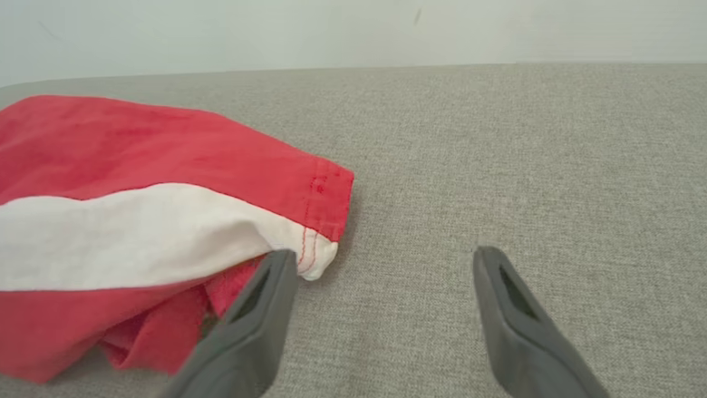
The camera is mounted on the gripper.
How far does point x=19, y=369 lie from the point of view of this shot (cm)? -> 17.0 centimetres
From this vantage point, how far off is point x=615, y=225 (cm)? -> 18.5 centimetres
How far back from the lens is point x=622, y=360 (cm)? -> 13.8 centimetres
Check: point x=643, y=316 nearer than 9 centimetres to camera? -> nope
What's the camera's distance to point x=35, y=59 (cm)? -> 76.1 centimetres
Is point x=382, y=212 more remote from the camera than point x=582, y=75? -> nope
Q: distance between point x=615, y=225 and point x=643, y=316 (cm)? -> 4.9 centimetres
